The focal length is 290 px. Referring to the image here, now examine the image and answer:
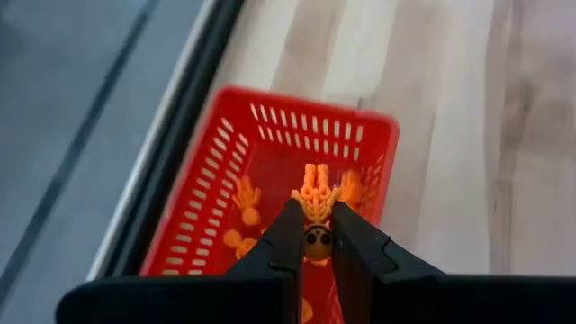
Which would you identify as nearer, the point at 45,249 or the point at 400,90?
the point at 400,90

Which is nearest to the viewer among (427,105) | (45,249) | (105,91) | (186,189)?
(186,189)

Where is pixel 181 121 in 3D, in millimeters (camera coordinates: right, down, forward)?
(-85, -33, 227)

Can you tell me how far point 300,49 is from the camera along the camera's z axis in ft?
0.822

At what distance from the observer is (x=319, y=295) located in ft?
0.607

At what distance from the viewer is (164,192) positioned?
21.6 cm

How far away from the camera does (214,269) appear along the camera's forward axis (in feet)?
0.656

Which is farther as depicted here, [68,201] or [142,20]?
[142,20]

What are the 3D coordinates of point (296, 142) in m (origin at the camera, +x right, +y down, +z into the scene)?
(0.004, -0.016, 0.207)

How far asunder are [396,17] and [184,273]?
25.5cm

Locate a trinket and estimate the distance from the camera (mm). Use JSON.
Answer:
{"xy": [316, 209], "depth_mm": 101}

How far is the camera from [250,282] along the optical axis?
0.035m

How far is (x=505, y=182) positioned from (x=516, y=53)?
4.02 inches

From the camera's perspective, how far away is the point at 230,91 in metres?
0.180

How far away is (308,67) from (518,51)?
159mm

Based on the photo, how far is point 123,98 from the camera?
1.354 m

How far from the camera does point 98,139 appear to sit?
1.307 m

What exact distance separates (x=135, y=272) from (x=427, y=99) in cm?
24.6
